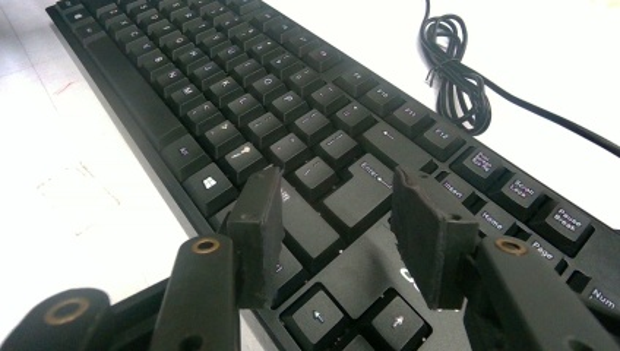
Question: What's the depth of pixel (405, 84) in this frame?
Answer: 0.208m

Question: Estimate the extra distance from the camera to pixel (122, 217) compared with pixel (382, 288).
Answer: 0.036m

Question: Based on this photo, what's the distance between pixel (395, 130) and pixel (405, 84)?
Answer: 0.070m

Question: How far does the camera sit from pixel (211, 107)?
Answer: 0.166m

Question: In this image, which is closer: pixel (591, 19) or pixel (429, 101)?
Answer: Pixel (429, 101)

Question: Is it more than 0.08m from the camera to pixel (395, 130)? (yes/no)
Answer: Yes

